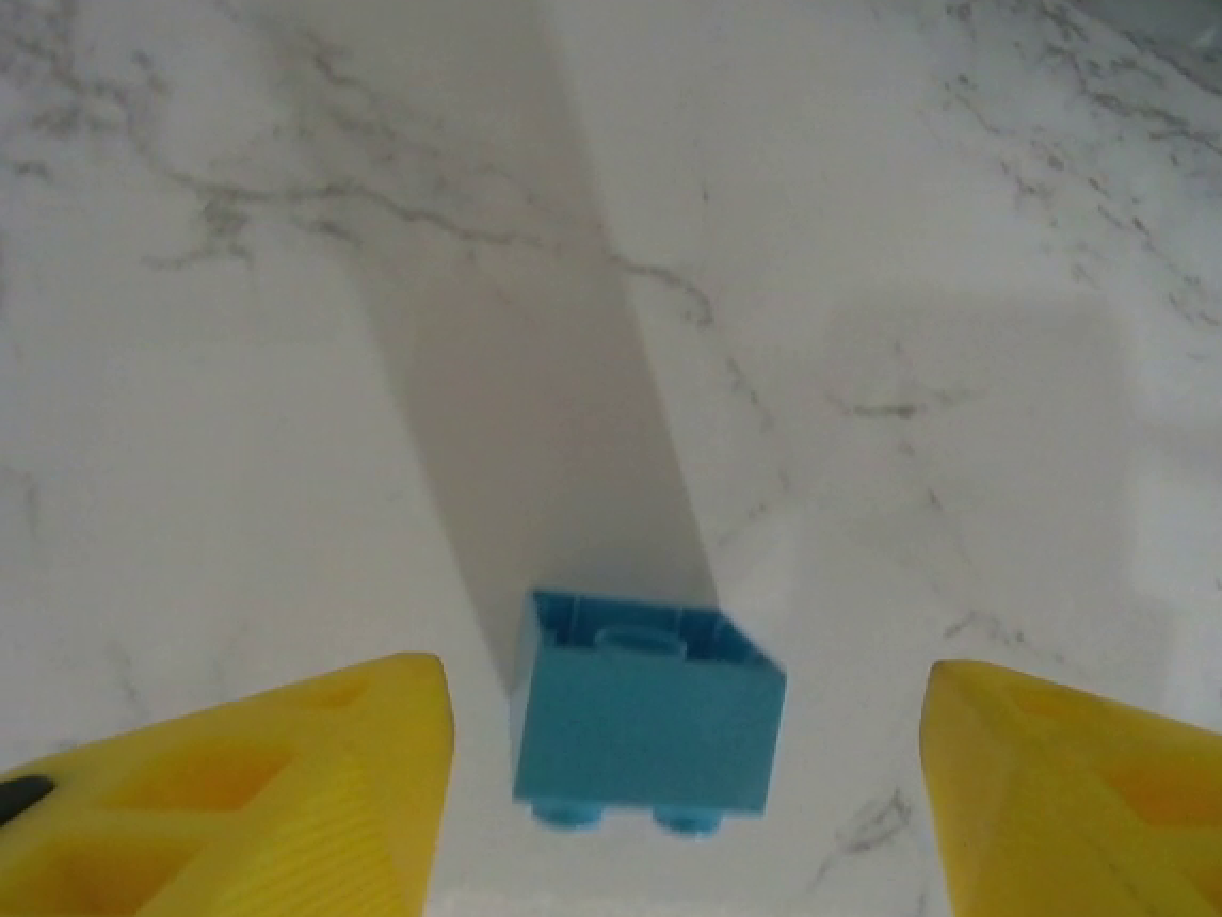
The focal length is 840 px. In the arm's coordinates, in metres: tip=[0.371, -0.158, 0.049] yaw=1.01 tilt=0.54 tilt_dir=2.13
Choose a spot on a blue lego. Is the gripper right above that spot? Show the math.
Blue lego: pixel (649, 711)
Spot straight below the gripper: (675, 685)
Gap right in the image ≈ -0.004 m
Gap up in the image ≈ -0.003 m
Image right, in the arm's axes = (cos(yaw), sin(yaw)) = (cos(1.01), sin(1.01)) = (0.532, 0.847)
Image up, in the arm's axes = (-sin(yaw), cos(yaw)) = (-0.847, 0.532)
Move = gap right × image right + gap up × image up = -0.004 × (0.532, 0.847) + (-0.003) × (-0.847, 0.532) = (0.000, -0.005) m
New position = tip + move = (0.371, -0.158) + (0.000, -0.005) = (0.371, -0.163) m
Distance to move = √(0.000² + (-0.005)²) = 0.005 m
Lined up (within 0.02 m)? 0.005 < 0.02, so yes
